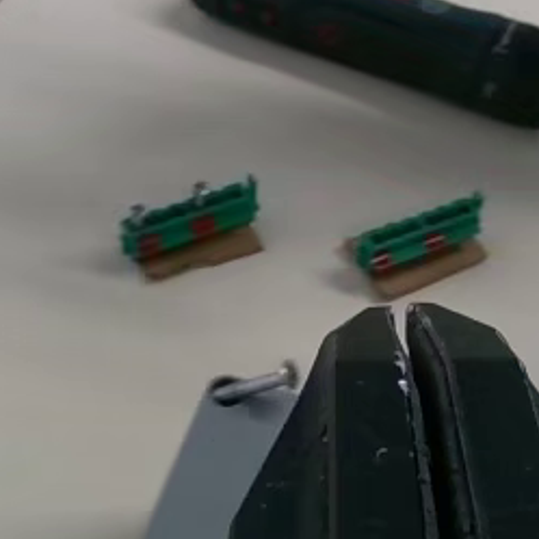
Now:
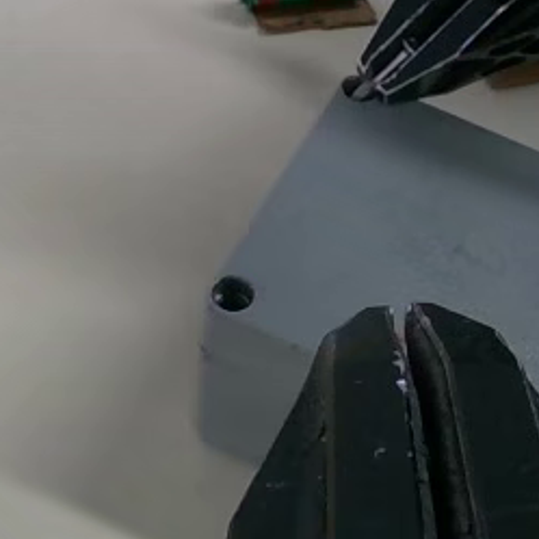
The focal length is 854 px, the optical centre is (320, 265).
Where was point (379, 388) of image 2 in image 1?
on the gripper
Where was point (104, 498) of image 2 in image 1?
out of view
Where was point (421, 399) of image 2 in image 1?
on the gripper
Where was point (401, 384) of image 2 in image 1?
on the gripper
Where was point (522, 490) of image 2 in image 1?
on the gripper
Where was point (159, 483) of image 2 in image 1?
out of view
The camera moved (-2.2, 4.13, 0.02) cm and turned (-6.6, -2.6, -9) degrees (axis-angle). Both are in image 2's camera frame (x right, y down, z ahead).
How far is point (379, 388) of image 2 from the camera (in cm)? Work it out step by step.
In image 1: it moves with the camera, so can't triangulate
Estimated depth ~ 7.3 cm
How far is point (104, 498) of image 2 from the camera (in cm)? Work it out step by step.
In image 1: out of view, so can't triangulate
Estimated depth ~ 17.8 cm
